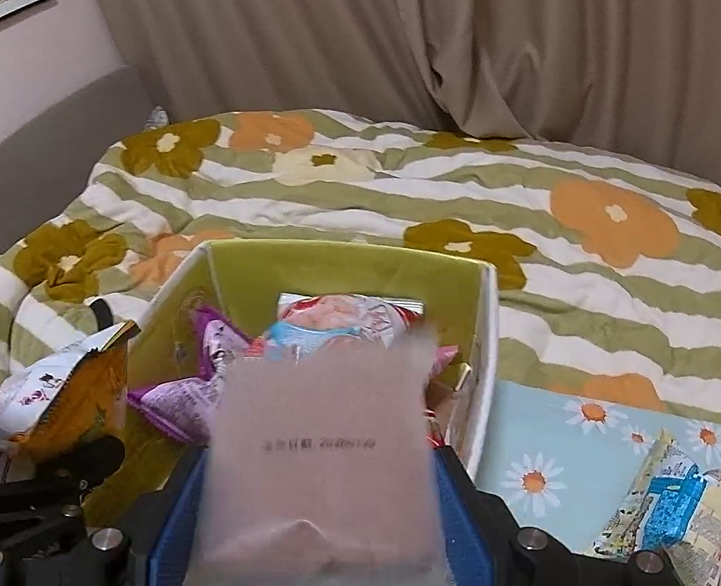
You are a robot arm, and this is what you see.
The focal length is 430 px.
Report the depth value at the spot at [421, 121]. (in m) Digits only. 1.143
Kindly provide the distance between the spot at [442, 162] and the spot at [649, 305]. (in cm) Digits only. 54.2
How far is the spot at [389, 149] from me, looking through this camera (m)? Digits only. 1.031
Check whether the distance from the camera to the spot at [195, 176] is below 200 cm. yes
